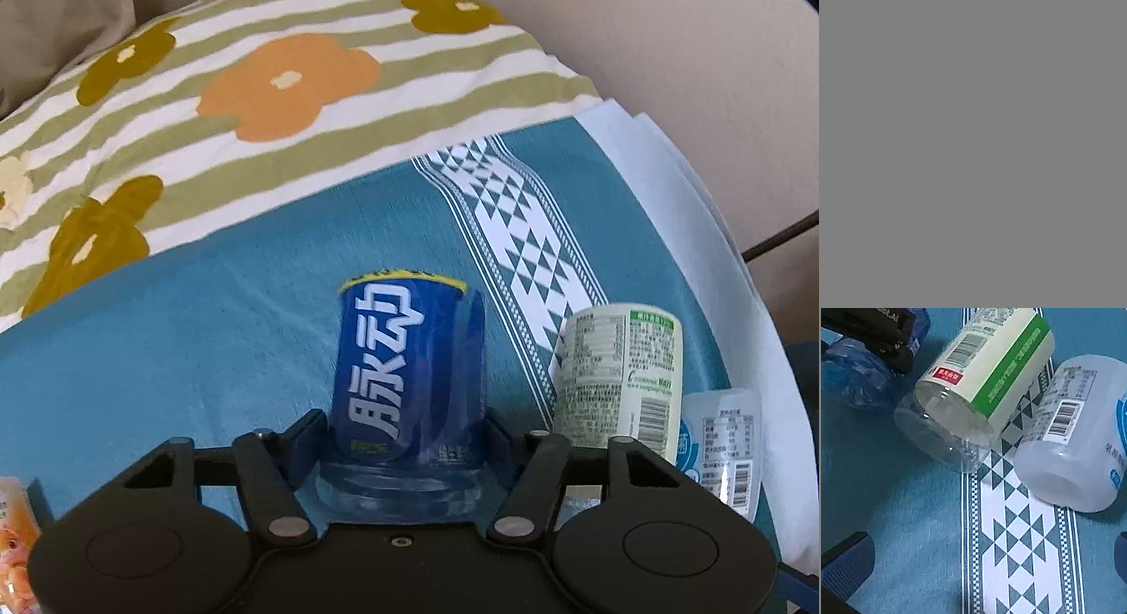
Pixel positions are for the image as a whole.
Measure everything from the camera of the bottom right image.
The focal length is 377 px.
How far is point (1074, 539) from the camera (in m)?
0.215
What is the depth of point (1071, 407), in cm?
18.9
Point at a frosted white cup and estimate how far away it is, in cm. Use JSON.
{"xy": [1081, 434], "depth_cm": 17.9}
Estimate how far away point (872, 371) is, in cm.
24.2
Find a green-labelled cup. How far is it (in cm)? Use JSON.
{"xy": [980, 388], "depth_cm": 21.0}
